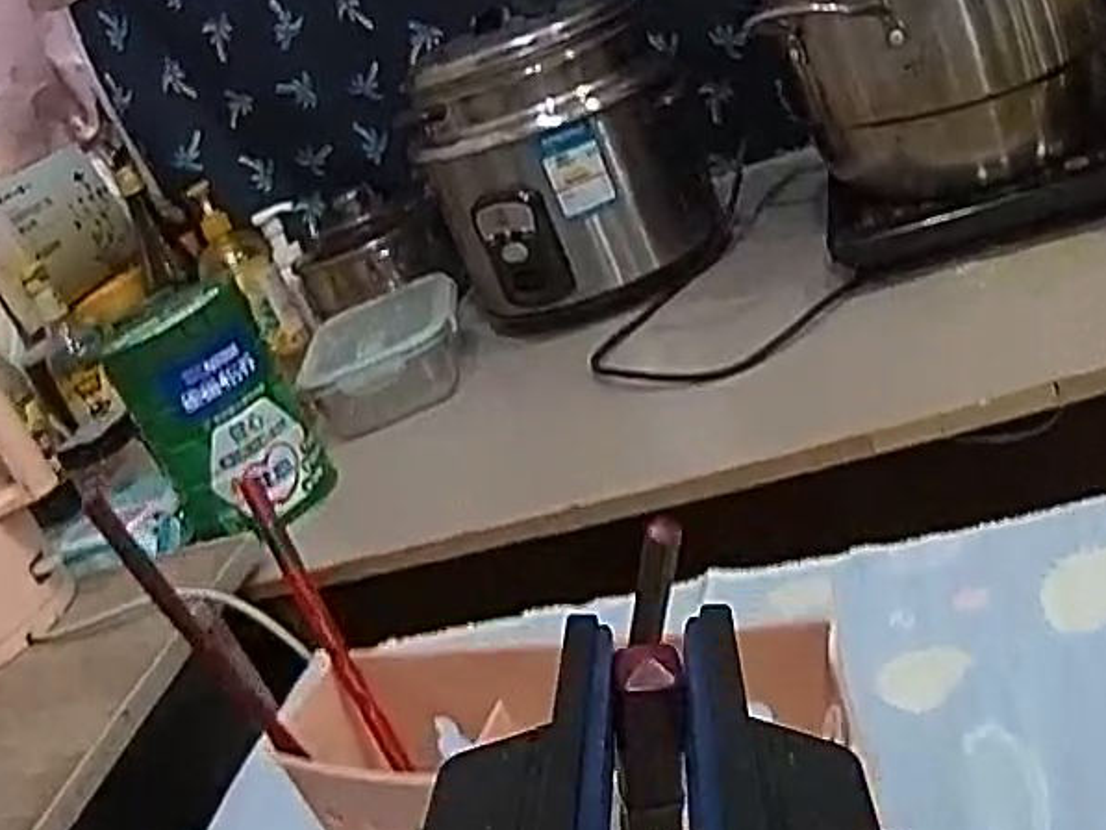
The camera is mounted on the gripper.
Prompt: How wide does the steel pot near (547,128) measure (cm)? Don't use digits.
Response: twenty-three centimetres

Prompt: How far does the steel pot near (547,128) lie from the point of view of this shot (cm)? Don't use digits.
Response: ninety-three centimetres

